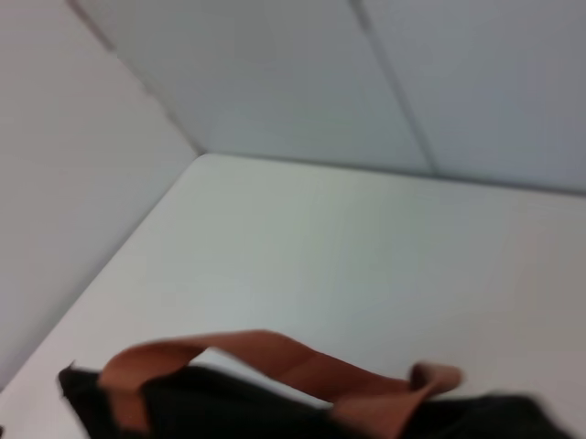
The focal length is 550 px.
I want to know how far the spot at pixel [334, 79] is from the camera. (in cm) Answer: Approximately 47.8 centimetres.
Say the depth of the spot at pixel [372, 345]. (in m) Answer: The depth is 0.448 metres.
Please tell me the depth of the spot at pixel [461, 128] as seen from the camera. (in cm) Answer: Roughly 44.3 centimetres from the viewpoint.
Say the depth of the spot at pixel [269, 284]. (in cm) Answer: Roughly 55.5 centimetres.
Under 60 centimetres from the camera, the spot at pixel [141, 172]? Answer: no
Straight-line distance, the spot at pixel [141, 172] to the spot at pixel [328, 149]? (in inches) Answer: roughly 12.0 inches
